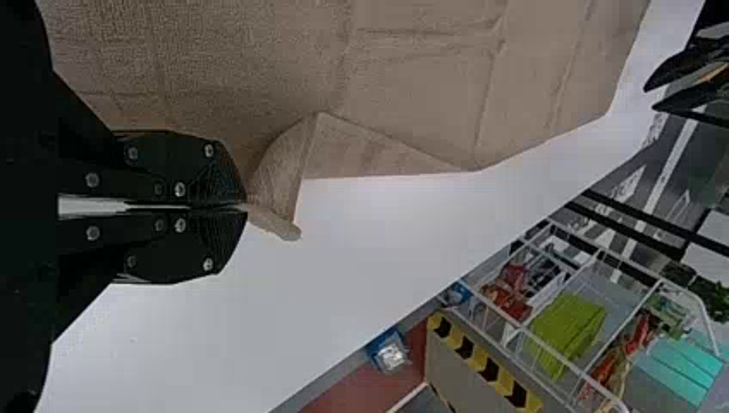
* **lens-to-spot at (x=215, y=114) distance:** 12in
* **farther target (the spot at (x=542, y=327), the spot at (x=336, y=260)):** The spot at (x=542, y=327)
* **which farther the spot at (x=667, y=123) or the spot at (x=281, y=183):** The spot at (x=667, y=123)
